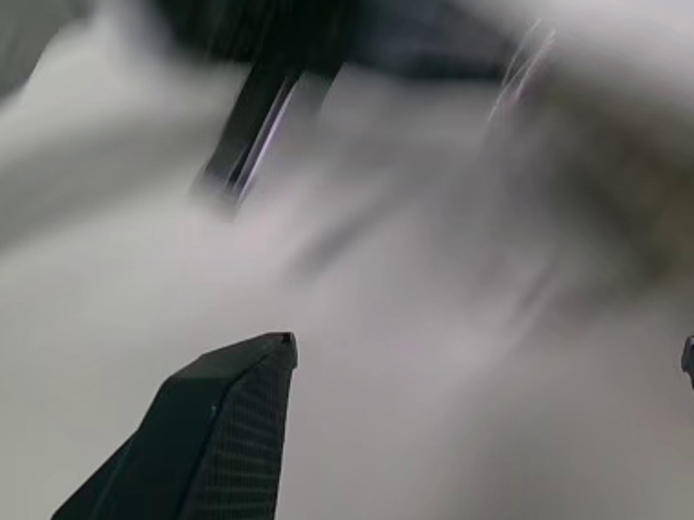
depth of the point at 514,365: 0.174 m
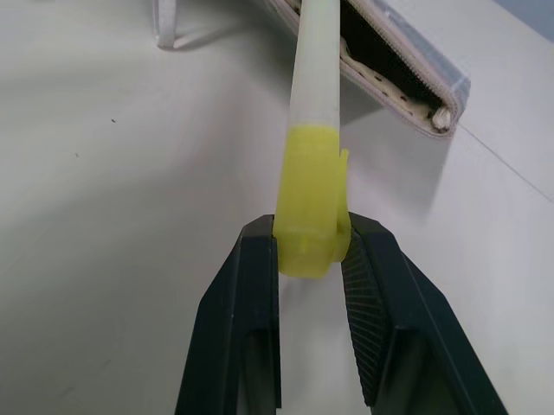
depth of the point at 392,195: 0.194 m
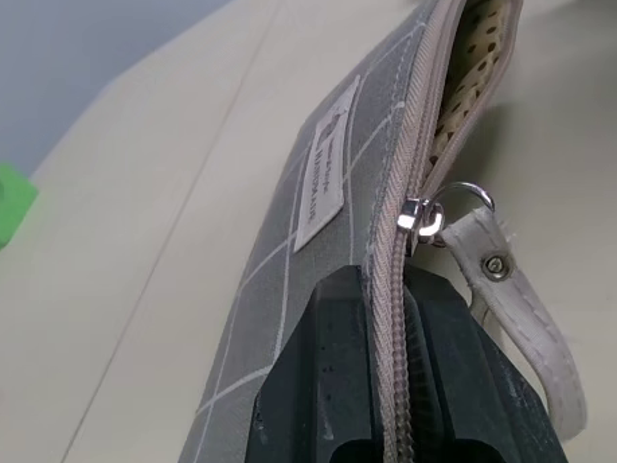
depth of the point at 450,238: 0.084 m
